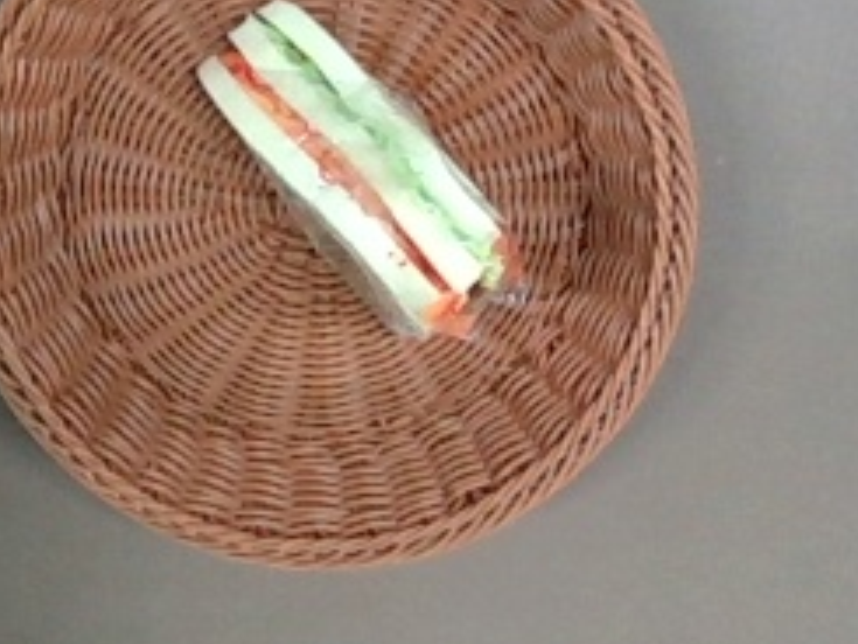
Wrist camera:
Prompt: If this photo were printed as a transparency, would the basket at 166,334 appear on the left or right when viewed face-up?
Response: left

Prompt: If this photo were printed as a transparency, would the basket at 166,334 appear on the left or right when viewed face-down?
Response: right

